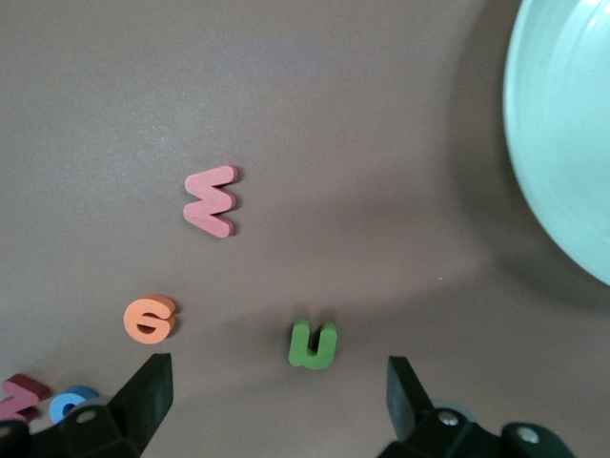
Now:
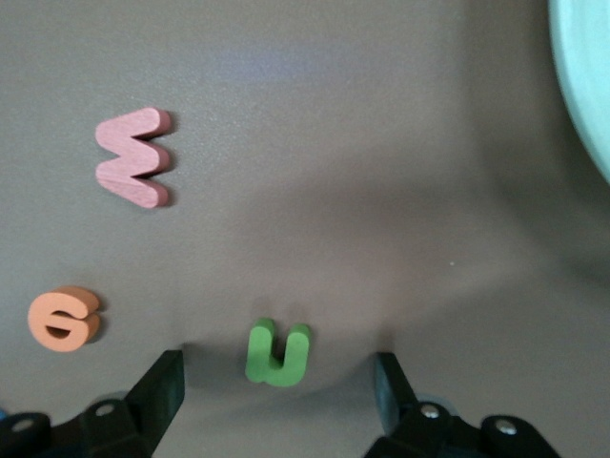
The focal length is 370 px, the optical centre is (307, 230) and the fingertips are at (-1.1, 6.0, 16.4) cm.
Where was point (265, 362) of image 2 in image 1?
[303, 350]
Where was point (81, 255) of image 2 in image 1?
[167, 271]
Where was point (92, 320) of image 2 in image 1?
[171, 319]
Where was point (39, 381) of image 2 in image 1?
[126, 367]
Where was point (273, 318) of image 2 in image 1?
[309, 317]
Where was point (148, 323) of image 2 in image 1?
[213, 322]
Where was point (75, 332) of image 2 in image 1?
[160, 329]
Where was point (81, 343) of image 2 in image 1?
[163, 337]
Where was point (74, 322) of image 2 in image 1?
[159, 321]
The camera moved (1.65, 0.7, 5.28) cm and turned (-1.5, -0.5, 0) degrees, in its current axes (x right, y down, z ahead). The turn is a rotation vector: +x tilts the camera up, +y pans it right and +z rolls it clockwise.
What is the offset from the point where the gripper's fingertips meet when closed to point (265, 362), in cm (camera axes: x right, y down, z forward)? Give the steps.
Same point in image 1: (303, 350)
Lens distortion: small
Without the rotation = (303, 350) rotated by (1.5, 0.5, 0) degrees = (306, 339)
Shift in x = 306 - 265 = 41 px
Pixels from centre = 306 - 307 = -1 px
Depth = (focal length · move right - pixels from centre · move ahead) / shift = (370 · 1.65 - (-1) · 5.28) / 41 = (610.5 - (-5.28)) / 41 = 615.78 / 41 = 15.0 cm
Right of the camera = (x - centre x) · depth / focal length = (265 - 307) · 15.0 / 370 = -1.7 cm
Down from the camera = (y - centre y) · depth / focal length = (362 - 230) · 15.0 / 370 = 5.4 cm
From the fingertips = (right, down, depth) - fingertips = (-1.7, 5.4, 15.0) - (-1.1, 6.0, 16.4) = (-0.6, -0.6, -1.4) cm
If I closed now, would that point be between the fingertips? yes
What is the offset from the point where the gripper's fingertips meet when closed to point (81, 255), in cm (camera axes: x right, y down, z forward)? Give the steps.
Same point in image 1: (167, 271)
Lens distortion: small
Without the rotation = (167, 271) rotated by (1.5, 0.5, 0) degrees = (171, 261)
Shift in x = 171 - 81 = 90 px
Pixels from centre = 171 - 307 = -136 px
Depth = (focal length · move right - pixels from centre · move ahead) / shift = (370 · 1.65 - (-136) · 5.28) / 90 = (610.5 - (-718.08)) / 90 = 1328.58 / 90 = 14.8 cm
Right of the camera = (x - centre x) · depth / focal length = (81 - 307) · 14.8 / 370 = -9.0 cm
Down from the camera = (y - centre y) · depth / focal length = (255 - 230) · 14.8 / 370 = 1.0 cm
From the fingertips = (right, down, depth) - fingertips = (-9.0, 1.0, 14.8) - (-1.1, 6.0, 16.4) = (-7.9, -5.0, -1.6) cm
If I closed now, would that point be between the fingertips? no
